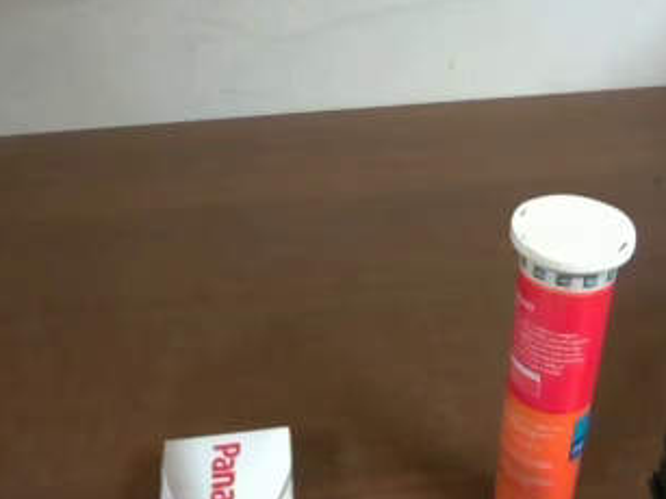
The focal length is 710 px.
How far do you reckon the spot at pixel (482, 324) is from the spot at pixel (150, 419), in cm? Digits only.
17
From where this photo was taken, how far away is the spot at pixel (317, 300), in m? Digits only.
0.40
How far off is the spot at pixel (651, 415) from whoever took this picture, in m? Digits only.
0.32
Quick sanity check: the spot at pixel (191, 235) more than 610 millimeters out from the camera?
no
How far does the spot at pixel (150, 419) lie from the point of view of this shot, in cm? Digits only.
33
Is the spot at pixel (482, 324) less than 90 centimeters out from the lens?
yes
